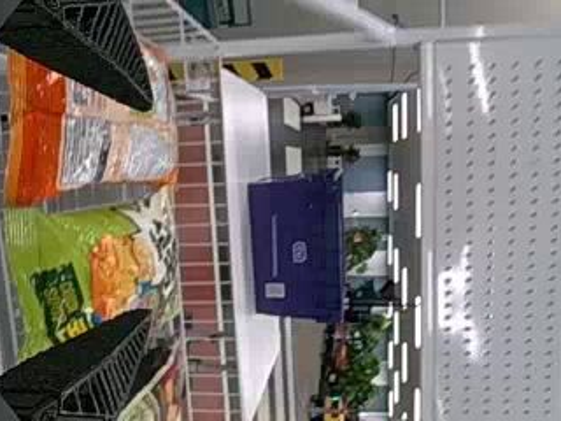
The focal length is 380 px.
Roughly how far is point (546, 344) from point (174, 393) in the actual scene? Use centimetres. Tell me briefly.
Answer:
About 45.8 centimeters, straight-line.
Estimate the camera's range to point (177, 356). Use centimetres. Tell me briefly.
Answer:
It's roughly 48.0 centimeters from the lens.
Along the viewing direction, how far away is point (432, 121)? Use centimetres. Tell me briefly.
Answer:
Close to 43.9 centimeters.
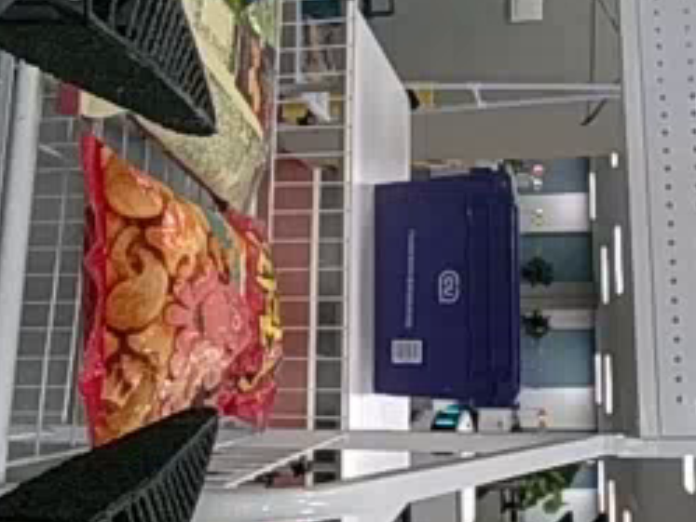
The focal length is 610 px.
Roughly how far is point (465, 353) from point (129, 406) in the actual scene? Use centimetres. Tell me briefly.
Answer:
About 108.3 centimeters, straight-line.
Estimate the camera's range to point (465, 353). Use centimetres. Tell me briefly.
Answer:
It's roughly 132.7 centimeters from the lens.
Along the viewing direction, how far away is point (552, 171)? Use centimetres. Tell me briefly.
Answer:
Close to 662.5 centimeters.
